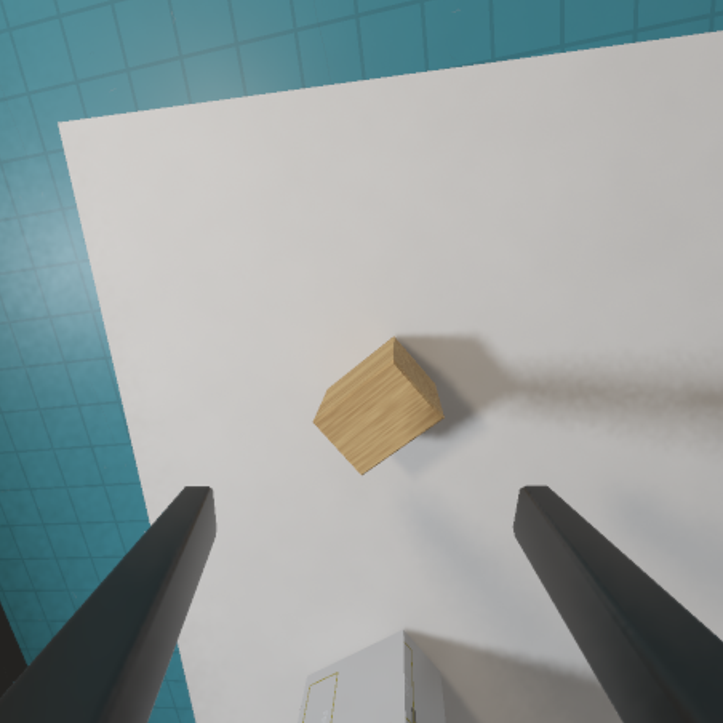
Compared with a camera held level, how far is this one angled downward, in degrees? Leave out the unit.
72
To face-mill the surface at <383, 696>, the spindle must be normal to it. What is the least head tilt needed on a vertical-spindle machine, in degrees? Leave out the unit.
90
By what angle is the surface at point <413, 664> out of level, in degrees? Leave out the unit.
90
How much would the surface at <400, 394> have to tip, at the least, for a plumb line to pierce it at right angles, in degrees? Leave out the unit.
0
